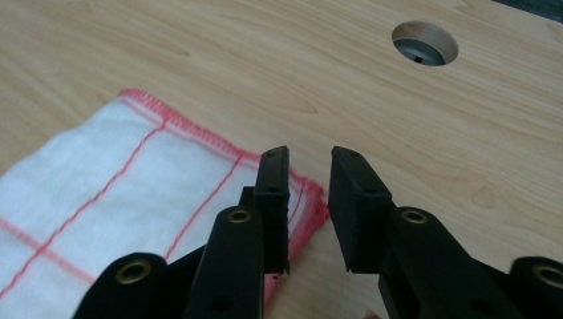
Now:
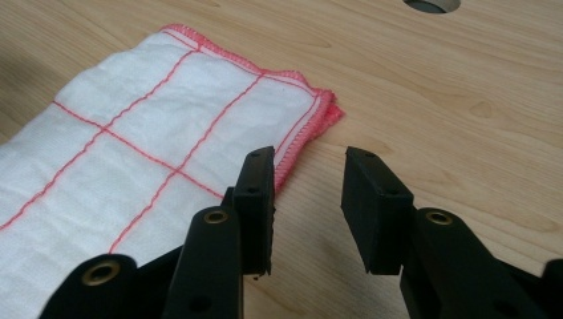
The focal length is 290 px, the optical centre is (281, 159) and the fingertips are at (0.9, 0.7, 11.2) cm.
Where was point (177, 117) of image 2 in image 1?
[133, 230]
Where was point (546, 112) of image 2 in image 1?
[551, 199]
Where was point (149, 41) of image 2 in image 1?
[103, 115]
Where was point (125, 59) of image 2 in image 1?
[73, 141]
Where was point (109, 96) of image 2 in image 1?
[50, 197]
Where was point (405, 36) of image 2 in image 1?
[400, 97]
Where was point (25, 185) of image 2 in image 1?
out of view
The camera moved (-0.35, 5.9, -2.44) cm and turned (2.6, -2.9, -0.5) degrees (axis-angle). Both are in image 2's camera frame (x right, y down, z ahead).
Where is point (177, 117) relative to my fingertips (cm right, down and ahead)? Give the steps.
In image 1: (133, 230)
Lens distortion: small
Without the rotation = (133, 230) rotated by (-2.6, 2.9, 0.5) degrees = (149, 241)
Shift in y = 241 - 117 = 124 px
Pixels from centre = 241 - 159 = 82 px
Depth = (focal length × move down - pixels from centre × move ahead) / shift = (290 × 5.9 - 82 × (-2.44)) / 124 = (1711 - (-200.08)) / 124 = 1911.08 / 124 = 15.4 cm
Right of the camera = (x - centre x) × depth / focal length = (177 - 281) × 15.4 / 290 = -5.5 cm
Down from the camera = (y - centre y) × depth / focal length = (117 - 159) × 15.4 / 290 = -2.2 cm
From the fingertips = (right, down, depth) - fingertips = (-5.5, -2.2, 15.4) - (0.9, 0.7, 11.2) = (-6.4, -2.9, 4.2) cm
Between the fingers? no
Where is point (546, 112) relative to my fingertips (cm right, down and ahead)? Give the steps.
In image 1: (551, 199)
Lens distortion: small
Without the rotation = (551, 199) rotated by (-2.6, 2.9, 0.5) degrees = (582, 217)
Shift in y = 217 - 112 = 105 px
Pixels from centre = 217 - 159 = 58 px
Depth = (focal length × move down - pixels from centre × move ahead) / shift = (290 × 5.9 - 58 × (-2.44)) / 105 = (1711 - (-141.52)) / 105 = 1852.52 / 105 = 17.6 cm
Right of the camera ≈ 16.3 cm
Down from the camera ≈ -2.9 cm
From the fingertips = (right, down, depth) - fingertips = (16.3, -2.9, 17.6) - (0.9, 0.7, 11.2) = (15.4, -3.6, 6.4) cm
Between the fingers? no
